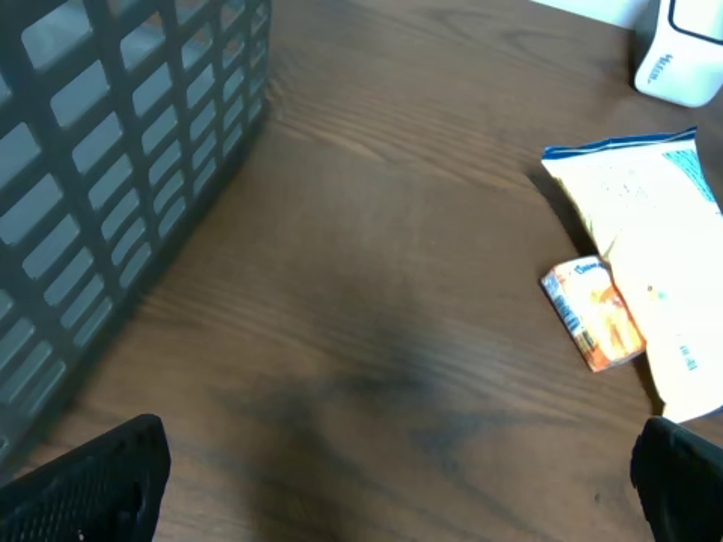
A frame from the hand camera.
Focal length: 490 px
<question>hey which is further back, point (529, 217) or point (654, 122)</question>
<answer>Point (654, 122)</answer>
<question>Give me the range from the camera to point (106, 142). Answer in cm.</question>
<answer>19.9 cm</answer>
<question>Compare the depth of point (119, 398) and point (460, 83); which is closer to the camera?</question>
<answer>Point (119, 398)</answer>
